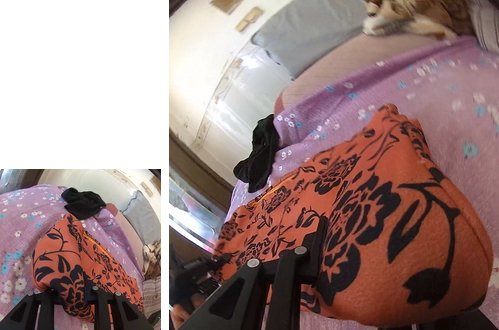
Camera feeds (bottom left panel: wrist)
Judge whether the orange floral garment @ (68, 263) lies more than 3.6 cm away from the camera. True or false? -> true
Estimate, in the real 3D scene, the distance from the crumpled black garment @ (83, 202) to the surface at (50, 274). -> 43.9 cm
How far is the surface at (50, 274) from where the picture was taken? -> 6.4 cm
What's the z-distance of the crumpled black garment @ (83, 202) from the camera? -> 38.3 cm
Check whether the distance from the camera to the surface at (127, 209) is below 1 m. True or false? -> true
